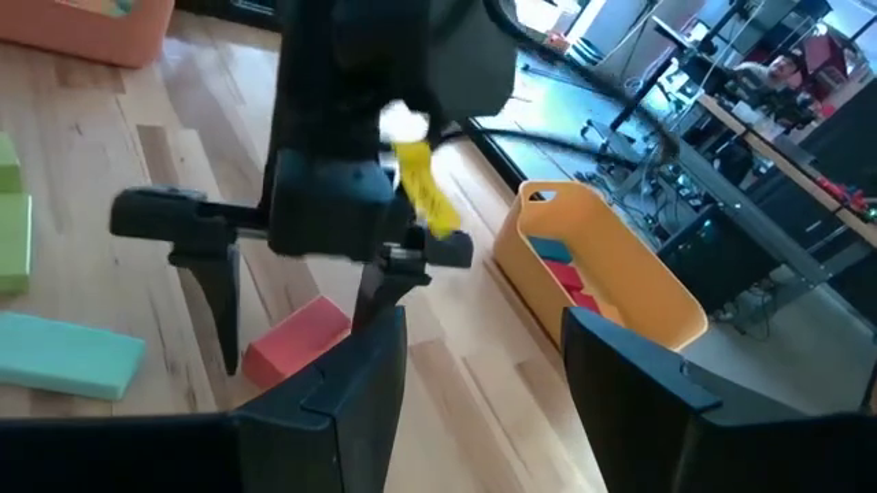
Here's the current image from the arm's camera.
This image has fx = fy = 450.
Making a collage where they overlap and the real depth order is kept, which of the blue block at pixel [552, 247] or the red block at pixel [315, 327] goes in front?
The red block
If the red block at pixel [315, 327] slides left in the image, does the sideways gap between it and the blue block at pixel [552, 247] get smaller?
No
Towing the red block at pixel [315, 327] and the blue block at pixel [552, 247] away from the lens together, is the blue block at pixel [552, 247] the trailing one?
No
Is the gripper's horizontal pixel coordinate larger or smaller than the red block at pixel [315, 327]'s, when x is measured from the right edge of the camera image?
Smaller
